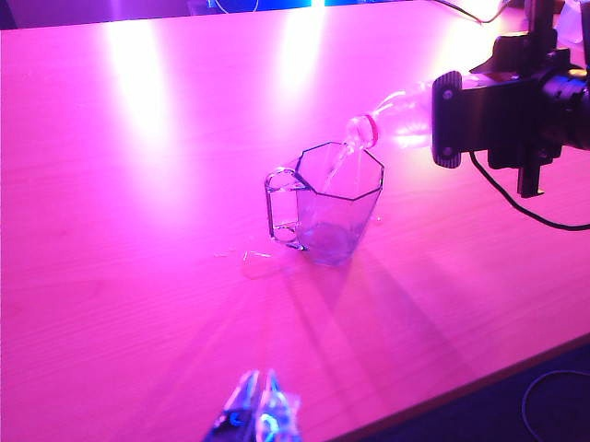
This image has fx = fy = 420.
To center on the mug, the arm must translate right.
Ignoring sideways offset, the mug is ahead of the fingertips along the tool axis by 25.6 cm.
